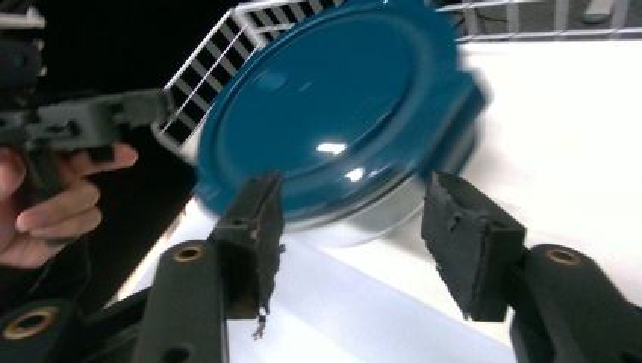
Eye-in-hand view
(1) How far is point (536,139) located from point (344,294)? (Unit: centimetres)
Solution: 27.9
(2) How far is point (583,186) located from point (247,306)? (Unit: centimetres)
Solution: 36.3
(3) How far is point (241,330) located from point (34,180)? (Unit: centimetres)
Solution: 29.0
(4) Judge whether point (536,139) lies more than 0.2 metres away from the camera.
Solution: Yes.
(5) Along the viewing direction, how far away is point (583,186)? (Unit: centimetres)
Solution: 31.6
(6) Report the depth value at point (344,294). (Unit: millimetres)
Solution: 388
